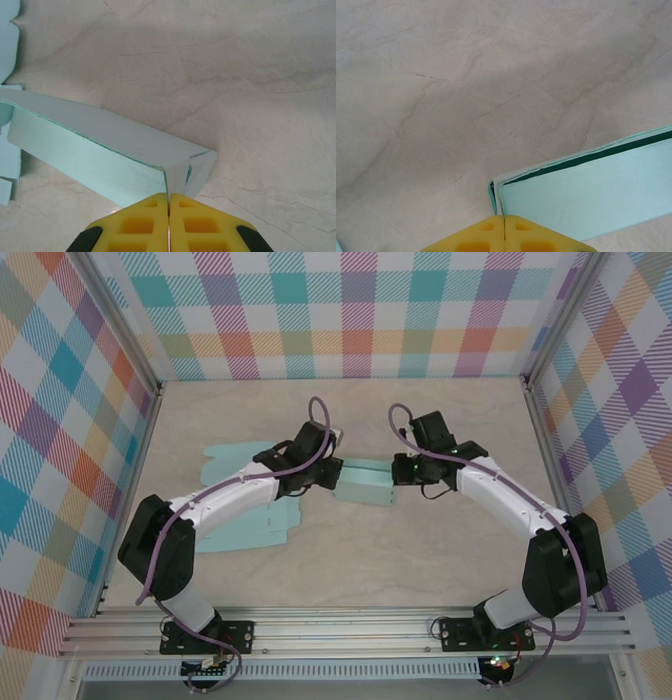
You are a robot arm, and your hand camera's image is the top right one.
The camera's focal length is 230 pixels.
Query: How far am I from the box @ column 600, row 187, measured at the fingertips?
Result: about 5.7 cm
